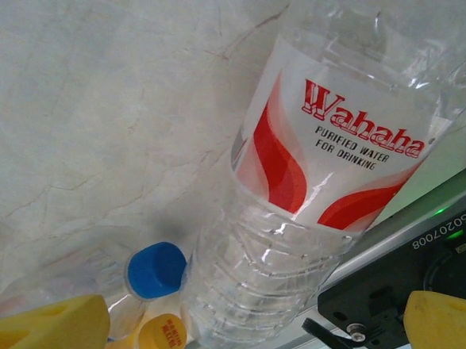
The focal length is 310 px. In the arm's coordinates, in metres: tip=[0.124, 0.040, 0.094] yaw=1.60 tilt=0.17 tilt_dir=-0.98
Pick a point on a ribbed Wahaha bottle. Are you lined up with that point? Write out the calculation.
Ribbed Wahaha bottle: at (317, 182)
Where the gripper would land: (265, 248)
Gap right in the picture ≈ 0.017 m
Gap up in the picture ≈ 0.031 m
Picture right, in the arm's axes = (cos(yaw), sin(yaw)) = (cos(1.60), sin(1.60)) = (-0.029, 1.000)
Picture up, in the arm's axes = (-sin(yaw), cos(yaw)) = (-1.000, -0.029)
Move = gap right × picture right + gap up × picture up = 0.017 × (-0.029, 1.000) + 0.031 × (-1.000, -0.029) = (-0.031, 0.016) m
Target = tip + move = (0.124, 0.040) + (-0.031, 0.016) = (0.093, 0.056) m
Distance to move = √((-0.031)² + 0.016²) = 0.035 m
Lined up (within 0.02 m)? 0.035 ≥ 0.02, so no
